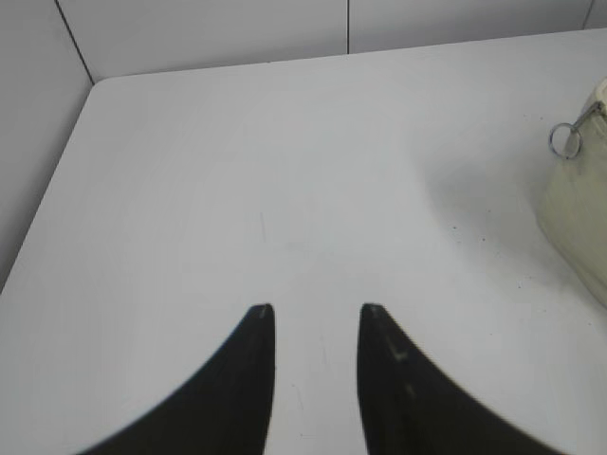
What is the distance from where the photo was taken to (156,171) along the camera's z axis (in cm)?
54.5

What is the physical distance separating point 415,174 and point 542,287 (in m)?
0.17

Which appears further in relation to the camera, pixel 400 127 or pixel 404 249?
pixel 400 127

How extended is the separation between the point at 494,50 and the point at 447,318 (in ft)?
1.49

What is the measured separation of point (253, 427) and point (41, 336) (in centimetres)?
38.8

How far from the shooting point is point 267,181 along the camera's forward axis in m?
0.52

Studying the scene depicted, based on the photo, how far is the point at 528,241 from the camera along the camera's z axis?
1.432 ft

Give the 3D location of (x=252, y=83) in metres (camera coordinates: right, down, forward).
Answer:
(-0.072, -0.181, 0.661)

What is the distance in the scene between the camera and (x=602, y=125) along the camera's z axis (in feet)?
1.10

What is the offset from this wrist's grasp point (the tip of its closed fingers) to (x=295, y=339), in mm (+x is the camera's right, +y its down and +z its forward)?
(-9, 70, 265)

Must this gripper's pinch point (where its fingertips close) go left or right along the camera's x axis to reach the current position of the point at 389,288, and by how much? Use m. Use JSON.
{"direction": "right", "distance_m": 0.073}

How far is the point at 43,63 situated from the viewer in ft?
1.94

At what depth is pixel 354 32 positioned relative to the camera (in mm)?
700

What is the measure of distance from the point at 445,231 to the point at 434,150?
0.12 meters

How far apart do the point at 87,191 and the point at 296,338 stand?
12.02 inches

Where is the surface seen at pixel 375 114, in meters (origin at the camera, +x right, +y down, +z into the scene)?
(0.090, -0.124, 0.590)

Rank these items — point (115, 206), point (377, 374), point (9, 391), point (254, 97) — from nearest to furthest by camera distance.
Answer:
1. point (377, 374)
2. point (9, 391)
3. point (115, 206)
4. point (254, 97)

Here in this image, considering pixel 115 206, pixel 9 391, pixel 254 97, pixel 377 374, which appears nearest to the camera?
pixel 377 374

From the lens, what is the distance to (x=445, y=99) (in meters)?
0.60

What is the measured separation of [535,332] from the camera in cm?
37.5

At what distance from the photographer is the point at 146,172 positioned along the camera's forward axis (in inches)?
21.50

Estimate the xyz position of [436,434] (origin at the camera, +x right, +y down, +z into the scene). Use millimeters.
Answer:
(19, 31, 66)

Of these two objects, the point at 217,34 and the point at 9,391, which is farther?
the point at 217,34

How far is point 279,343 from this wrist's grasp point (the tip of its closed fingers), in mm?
274

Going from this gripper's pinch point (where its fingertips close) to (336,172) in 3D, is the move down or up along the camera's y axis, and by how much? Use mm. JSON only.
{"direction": "up", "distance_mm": 79}

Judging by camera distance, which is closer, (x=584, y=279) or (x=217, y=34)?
(x=584, y=279)

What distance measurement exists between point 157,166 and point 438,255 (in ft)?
1.09
